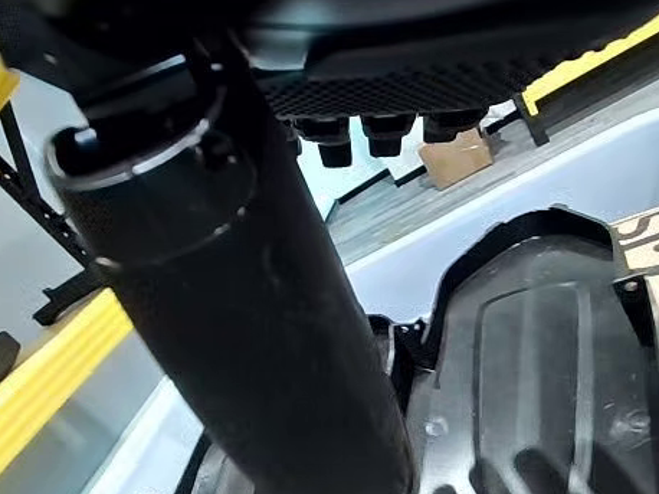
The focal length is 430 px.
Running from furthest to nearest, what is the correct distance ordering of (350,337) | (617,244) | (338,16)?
(617,244)
(350,337)
(338,16)

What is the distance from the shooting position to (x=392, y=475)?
91 mm

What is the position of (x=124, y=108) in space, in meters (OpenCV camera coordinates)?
(-0.029, -0.019, 0.063)

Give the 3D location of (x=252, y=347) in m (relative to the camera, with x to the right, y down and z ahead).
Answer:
(-0.013, 0.018, 0.075)

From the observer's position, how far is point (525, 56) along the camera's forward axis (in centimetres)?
6.5

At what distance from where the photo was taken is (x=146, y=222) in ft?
0.211

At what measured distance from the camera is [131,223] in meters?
0.065

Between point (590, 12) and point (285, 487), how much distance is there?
0.094 metres

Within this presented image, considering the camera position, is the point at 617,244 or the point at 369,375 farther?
the point at 617,244

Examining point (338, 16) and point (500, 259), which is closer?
point (338, 16)

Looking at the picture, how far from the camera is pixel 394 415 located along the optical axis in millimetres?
95

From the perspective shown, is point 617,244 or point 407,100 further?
point 617,244

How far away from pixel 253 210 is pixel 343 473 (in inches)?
2.19

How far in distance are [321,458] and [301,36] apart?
74 mm

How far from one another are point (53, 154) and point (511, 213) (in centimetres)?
38.2

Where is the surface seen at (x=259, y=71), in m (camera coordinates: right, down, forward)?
(-0.011, -0.027, 0.068)

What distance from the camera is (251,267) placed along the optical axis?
7.0cm

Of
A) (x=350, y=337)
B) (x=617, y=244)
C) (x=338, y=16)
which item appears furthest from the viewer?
(x=617, y=244)

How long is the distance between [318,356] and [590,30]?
0.214ft

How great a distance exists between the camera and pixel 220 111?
65 mm

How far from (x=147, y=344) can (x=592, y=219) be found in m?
0.319

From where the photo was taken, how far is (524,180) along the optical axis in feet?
1.248

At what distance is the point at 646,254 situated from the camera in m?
0.275
